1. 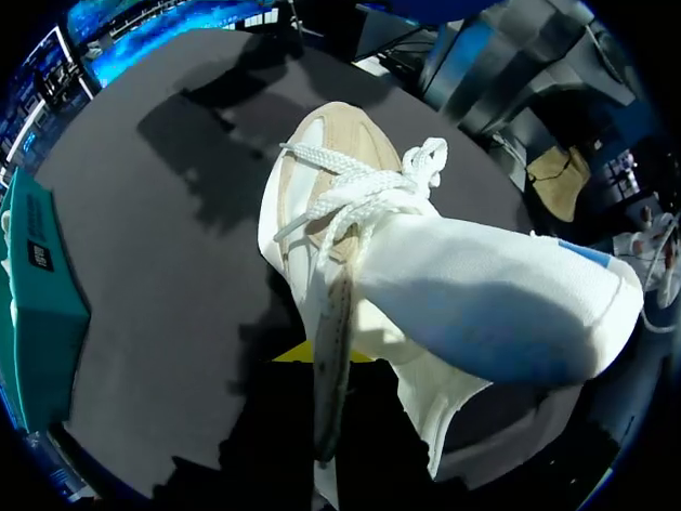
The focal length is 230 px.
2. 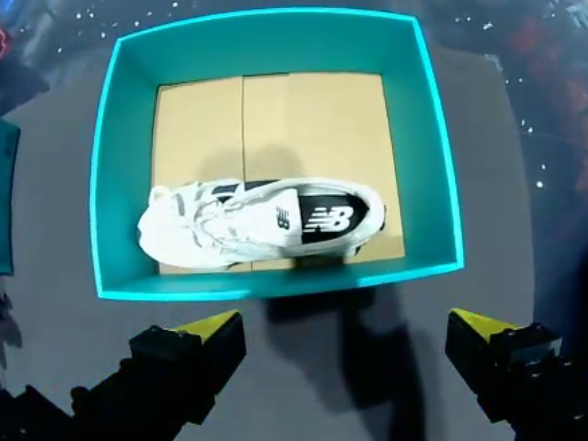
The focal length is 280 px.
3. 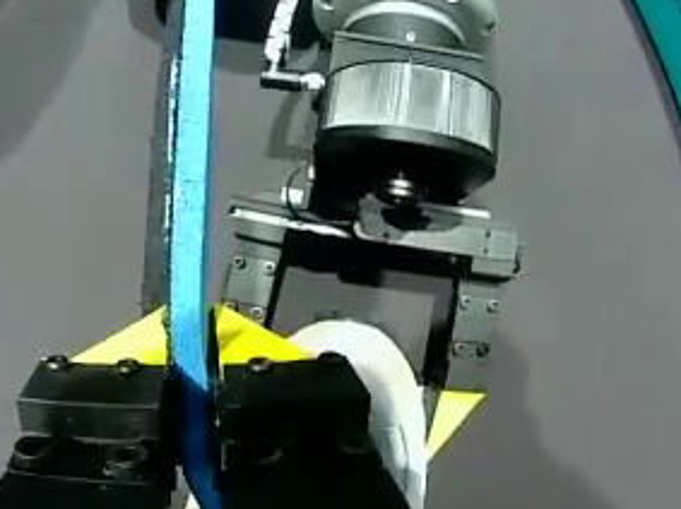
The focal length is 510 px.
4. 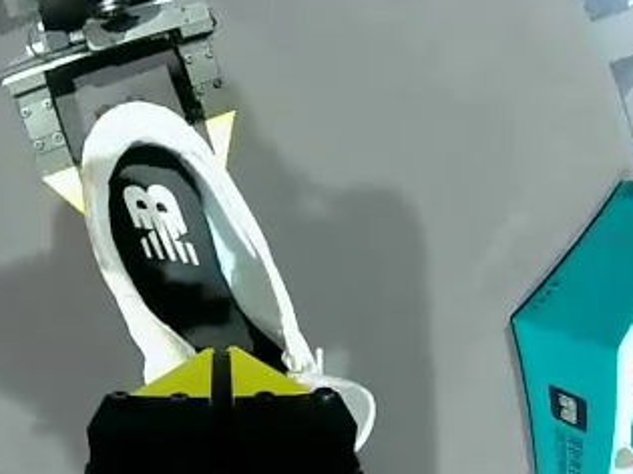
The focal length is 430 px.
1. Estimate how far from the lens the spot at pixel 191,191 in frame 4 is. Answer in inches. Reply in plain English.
The picture puts the spot at pixel 191,191 in frame 4 at a depth of 9.7 inches.
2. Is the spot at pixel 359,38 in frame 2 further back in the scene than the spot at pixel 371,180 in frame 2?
Nope.
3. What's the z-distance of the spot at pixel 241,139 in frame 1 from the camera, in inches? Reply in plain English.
The camera sees the spot at pixel 241,139 in frame 1 at a depth of 9.8 inches.
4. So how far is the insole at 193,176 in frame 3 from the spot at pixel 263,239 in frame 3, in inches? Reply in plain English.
The actual distance between the insole at 193,176 in frame 3 and the spot at pixel 263,239 in frame 3 is close to 5.0 inches.
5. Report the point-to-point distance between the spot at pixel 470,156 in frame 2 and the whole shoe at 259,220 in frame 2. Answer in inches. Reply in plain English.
The whole shoe at 259,220 in frame 2 lies at a distance from the spot at pixel 470,156 in frame 2 of about 14.0 inches.
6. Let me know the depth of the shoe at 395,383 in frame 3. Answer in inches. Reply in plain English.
The shoe at 395,383 in frame 3 lies at roughly 6.4 inches from the camera.
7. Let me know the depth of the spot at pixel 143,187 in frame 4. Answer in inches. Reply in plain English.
By my estimate, the spot at pixel 143,187 in frame 4 is 9.2 inches from the camera.
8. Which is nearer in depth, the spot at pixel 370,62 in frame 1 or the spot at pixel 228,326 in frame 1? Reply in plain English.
Weighing the spot at pixel 370,62 in frame 1 against the spot at pixel 228,326 in frame 1 for camera distance, the nearer is the spot at pixel 228,326 in frame 1.
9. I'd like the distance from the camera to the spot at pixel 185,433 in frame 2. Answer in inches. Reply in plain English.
The distance between the lens and the spot at pixel 185,433 in frame 2 is 14.1 inches.
